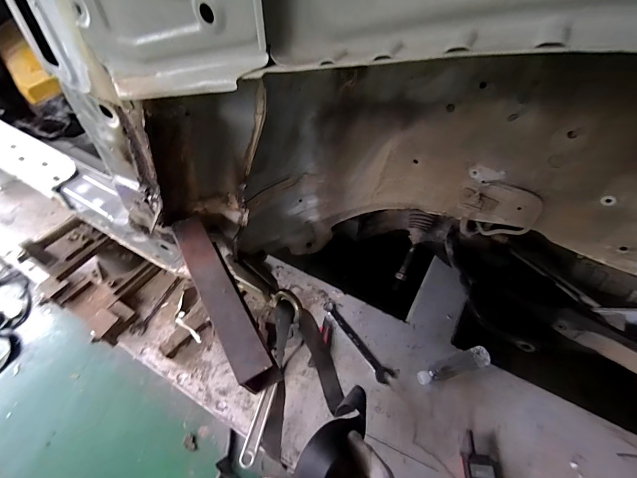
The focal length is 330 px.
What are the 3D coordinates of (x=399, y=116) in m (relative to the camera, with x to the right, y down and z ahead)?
(0.129, -0.194, 0.519)

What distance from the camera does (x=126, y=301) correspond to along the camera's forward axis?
1.073m

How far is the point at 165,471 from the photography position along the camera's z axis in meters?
1.207

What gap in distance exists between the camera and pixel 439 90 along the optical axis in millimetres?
443

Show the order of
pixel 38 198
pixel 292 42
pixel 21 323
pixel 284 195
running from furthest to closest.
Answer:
pixel 21 323 > pixel 38 198 > pixel 284 195 > pixel 292 42

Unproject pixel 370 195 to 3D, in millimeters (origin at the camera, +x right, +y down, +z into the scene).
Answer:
(109, -92, 690)

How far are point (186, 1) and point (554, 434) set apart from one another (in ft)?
3.571

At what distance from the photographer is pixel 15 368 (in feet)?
4.873

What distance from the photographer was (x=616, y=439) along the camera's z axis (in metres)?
0.795

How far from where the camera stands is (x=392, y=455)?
78.7 centimetres

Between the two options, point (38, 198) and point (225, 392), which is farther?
point (38, 198)

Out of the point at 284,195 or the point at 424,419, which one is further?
the point at 424,419

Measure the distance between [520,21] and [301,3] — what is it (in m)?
0.114

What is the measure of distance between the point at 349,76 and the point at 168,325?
91.5 cm

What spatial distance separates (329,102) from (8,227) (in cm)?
155.8

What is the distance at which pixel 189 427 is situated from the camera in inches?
50.72

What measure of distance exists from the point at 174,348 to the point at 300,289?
41.8cm

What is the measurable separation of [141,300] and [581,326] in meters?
1.200

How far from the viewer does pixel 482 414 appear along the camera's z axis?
0.833 metres

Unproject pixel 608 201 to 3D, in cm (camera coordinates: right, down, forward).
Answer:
(38.2, -4.9, 43.0)

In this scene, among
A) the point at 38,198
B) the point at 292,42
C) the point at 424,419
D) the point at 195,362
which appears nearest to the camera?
the point at 292,42

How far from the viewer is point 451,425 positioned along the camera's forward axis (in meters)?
0.812

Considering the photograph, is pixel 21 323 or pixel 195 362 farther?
pixel 21 323
